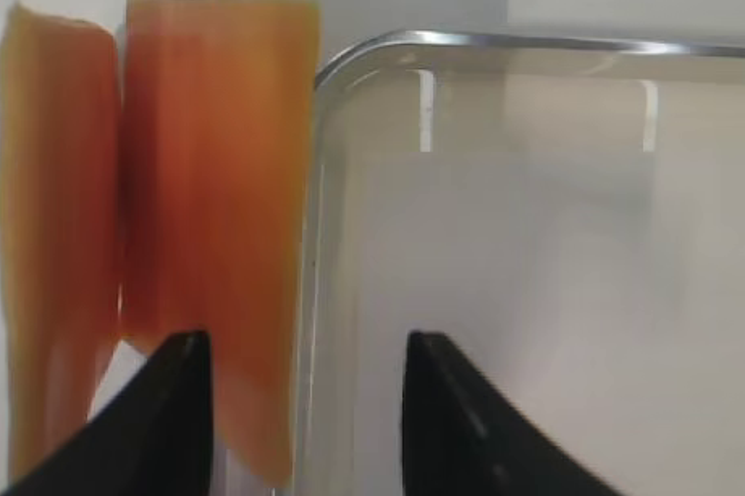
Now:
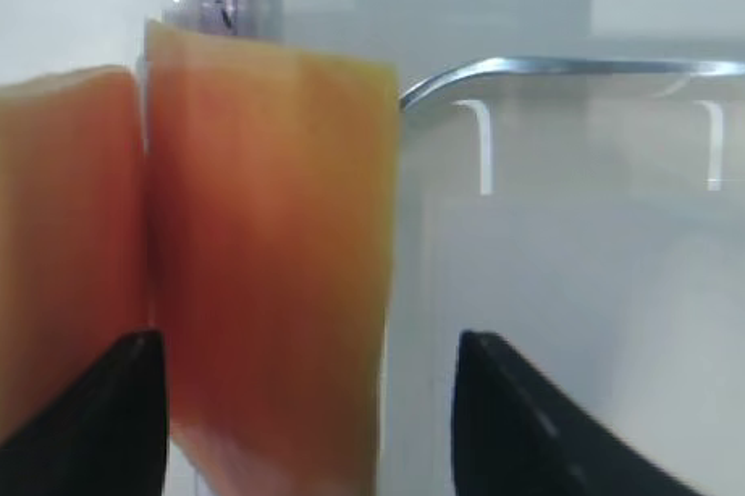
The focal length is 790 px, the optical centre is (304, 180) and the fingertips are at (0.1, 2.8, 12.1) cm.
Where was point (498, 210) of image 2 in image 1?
[421, 166]
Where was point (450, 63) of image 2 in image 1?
[376, 34]
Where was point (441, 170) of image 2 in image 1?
[369, 131]
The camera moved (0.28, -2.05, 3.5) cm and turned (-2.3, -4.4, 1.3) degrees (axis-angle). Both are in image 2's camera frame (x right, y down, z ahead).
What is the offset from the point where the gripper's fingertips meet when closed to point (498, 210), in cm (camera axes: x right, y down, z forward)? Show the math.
In image 1: (421, 166)
Lens distortion: small
With the camera's turn undone = (421, 166) rotated by (2.3, 4.4, -1.3) degrees = (483, 130)
Shift in y = 130 − 210 = -80 px
Pixels from centre = 130 − 180 = -50 px
Depth = (focal length × move down − pixels from centre × move ahead) / shift = (790 × (-2.05) − (-50) × 3.5) / (-80) = (-1619.5 − (-175)) / (-80) = -1444.5 / (-80) = 18.1 cm
Right of the camera = (x − centre x) × depth / focal length = (498 − 304) × 18.1 / 790 = 4.4 cm
Down from the camera = (y − centre y) × depth / focal length = (210 − 180) × 18.1 / 790 = 0.7 cm
Offset = (right, down, depth) − fingertips = (4.4, 0.7, 18.1) − (0.1, 2.8, 12.1) = (4.3, -2.1, 6.0) cm
Between the fingers? no
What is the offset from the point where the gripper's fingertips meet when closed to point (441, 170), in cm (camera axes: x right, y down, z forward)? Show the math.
In image 1: (369, 131)
Lens distortion: small
With the camera's turn undone = (369, 131) rotated by (2.3, 4.4, -1.3) degrees = (429, 96)
Shift in y = 96 − 170 = -74 px
Pixels from centre = 96 − 180 = -84 px
Depth = (focal length × move down − pixels from centre × move ahead) / shift = (790 × (-2.05) − (-84) × 3.5) / (-74) = (-1619.5 − (-294)) / (-74) = -1325.5 / (-74) = 17.9 cm
Right of the camera = (x − centre x) × depth / focal length = (441 − 304) × 17.9 / 790 = 3.1 cm
Down from the camera = (y − centre y) × depth / focal length = (170 − 180) × 17.9 / 790 = -0.2 cm
Offset = (right, down, depth) − fingertips = (3.1, -0.2, 17.9) − (0.1, 2.8, 12.1) = (3.0, -3.0, 5.8) cm
Between the fingers? no
